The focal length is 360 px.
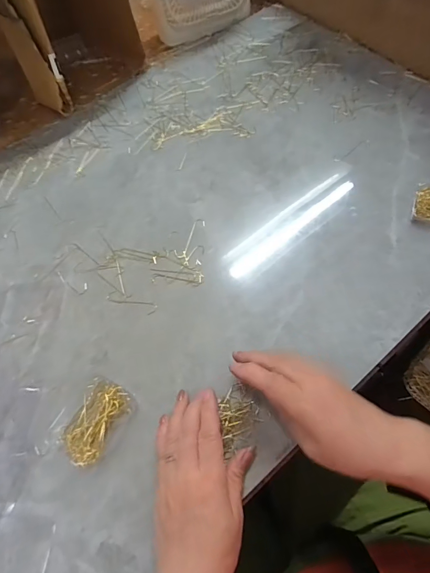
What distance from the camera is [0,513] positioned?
14.37 inches

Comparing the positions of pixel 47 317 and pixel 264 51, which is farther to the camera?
pixel 264 51

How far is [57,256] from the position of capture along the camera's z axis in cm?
48.6

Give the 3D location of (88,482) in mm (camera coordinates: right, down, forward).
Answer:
(-116, 181, 363)

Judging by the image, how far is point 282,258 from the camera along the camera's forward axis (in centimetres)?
43.4

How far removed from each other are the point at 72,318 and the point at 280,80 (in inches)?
19.64

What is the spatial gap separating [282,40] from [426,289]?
541 mm

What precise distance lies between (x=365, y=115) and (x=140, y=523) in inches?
23.50

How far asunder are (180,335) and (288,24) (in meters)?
0.644

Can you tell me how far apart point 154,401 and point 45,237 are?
10.61 inches

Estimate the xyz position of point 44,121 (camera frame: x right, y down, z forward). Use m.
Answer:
(-0.278, -0.275, 0.615)

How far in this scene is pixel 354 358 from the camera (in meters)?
0.377

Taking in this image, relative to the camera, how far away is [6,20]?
1.624ft

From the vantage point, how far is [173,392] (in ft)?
1.282

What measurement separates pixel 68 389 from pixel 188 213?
0.251 metres

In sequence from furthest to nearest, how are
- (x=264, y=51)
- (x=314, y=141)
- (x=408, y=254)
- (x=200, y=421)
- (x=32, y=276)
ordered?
(x=264, y=51) → (x=314, y=141) → (x=32, y=276) → (x=408, y=254) → (x=200, y=421)

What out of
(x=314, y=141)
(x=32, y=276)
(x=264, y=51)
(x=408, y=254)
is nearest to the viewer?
(x=408, y=254)

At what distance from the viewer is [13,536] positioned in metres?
0.357

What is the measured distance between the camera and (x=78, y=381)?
0.408m

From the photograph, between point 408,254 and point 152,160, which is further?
point 152,160

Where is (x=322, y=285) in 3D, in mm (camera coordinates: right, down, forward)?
(128, -2, 420)

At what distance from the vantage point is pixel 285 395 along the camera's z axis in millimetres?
305

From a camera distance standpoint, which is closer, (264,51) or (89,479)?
(89,479)
